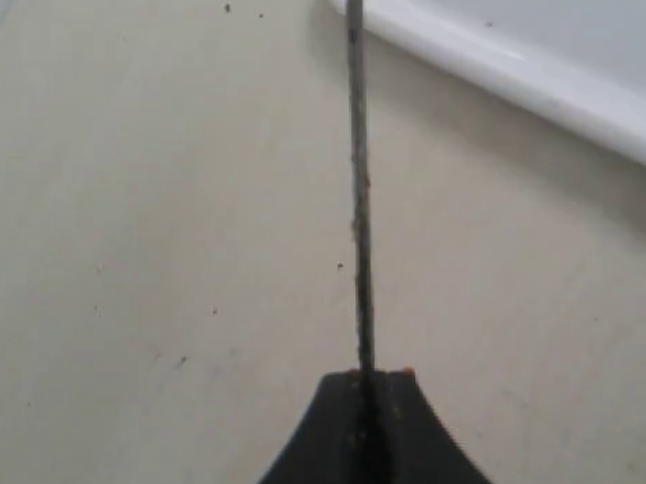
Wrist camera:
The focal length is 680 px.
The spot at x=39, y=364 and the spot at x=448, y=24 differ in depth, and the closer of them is the spot at x=448, y=24.
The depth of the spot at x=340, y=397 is 10.4 cm.
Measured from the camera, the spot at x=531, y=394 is 18.1 cm away.
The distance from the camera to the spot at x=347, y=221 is 22.6 cm.
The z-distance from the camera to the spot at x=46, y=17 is 35.4 cm.
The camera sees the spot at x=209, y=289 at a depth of 25.3 cm.
